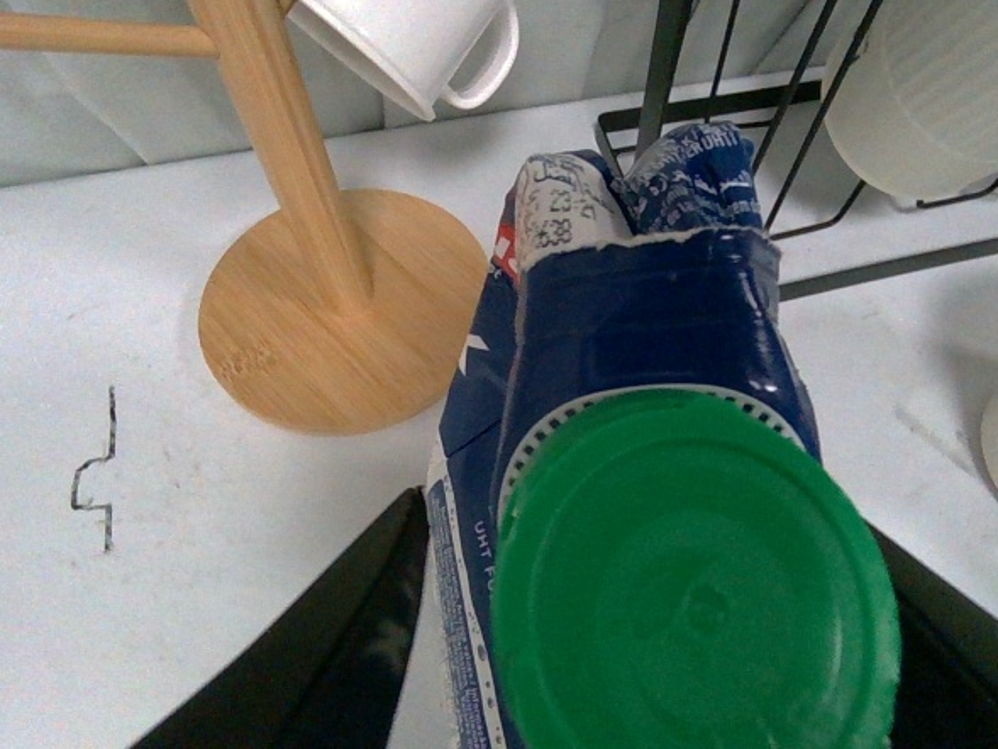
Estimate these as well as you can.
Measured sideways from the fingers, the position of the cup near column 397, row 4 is five centimetres to the left.
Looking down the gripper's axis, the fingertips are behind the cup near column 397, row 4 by thirteen centimetres.
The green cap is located five centimetres from the end effector's fingertips.
